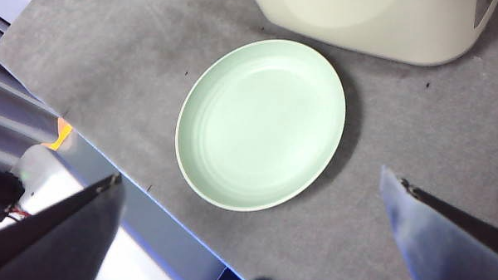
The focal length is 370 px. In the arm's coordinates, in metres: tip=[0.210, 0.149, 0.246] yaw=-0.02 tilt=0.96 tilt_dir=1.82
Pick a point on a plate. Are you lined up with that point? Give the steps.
Plate: pixel (263, 125)
Going straight down, the gripper lands at: (354, 273)
Error right in the image ≈ -0.079 m
Error up in the image ≈ 0.155 m
Image right, in the arm's axes = (cos(yaw), sin(yaw)) = (cos(-0.02), sin(-0.02)) = (1.000, -0.020)
Image up, in the arm's axes = (-sin(yaw), cos(yaw)) = (0.020, 1.000)
Move = error right · image right + error up · image up = -0.079 · (1.000, -0.020) + 0.155 · (0.020, 1.000) = (-0.076, 0.157) m
Target = tip + move = (0.210, 0.149) + (-0.076, 0.157) = (0.134, 0.306) m
Length of the move = √((-0.076)² + 0.157²) = 0.174 m
Lined up (within 0.02 m)? 0.174 ≥ 0.02, so no
